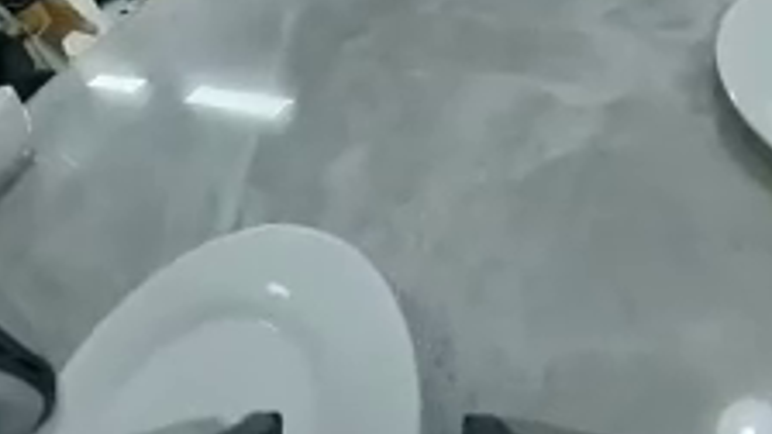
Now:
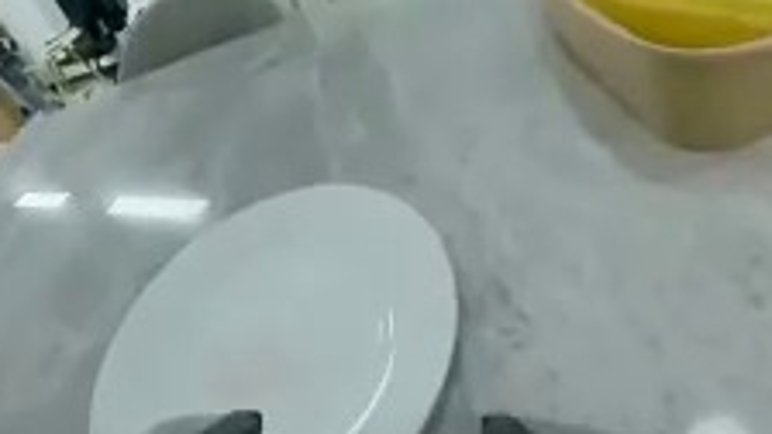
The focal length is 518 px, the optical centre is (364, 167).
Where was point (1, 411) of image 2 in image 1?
[470, 177]
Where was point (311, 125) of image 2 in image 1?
out of view
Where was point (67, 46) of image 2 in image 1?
out of view
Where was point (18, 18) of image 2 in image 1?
out of view
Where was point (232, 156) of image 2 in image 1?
out of view
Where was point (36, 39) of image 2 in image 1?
out of view
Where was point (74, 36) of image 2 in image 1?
out of view
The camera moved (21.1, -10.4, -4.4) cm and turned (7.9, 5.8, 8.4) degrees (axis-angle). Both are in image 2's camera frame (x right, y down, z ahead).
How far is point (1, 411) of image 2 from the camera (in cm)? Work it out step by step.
Same point in image 1: (470, 177)
Lens distortion: too large to triangulate
Estimated depth ≈ 22.5 cm
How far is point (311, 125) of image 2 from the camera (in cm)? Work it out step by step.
Same point in image 1: out of view, so can't triangulate
Estimated depth ≈ 31.1 cm
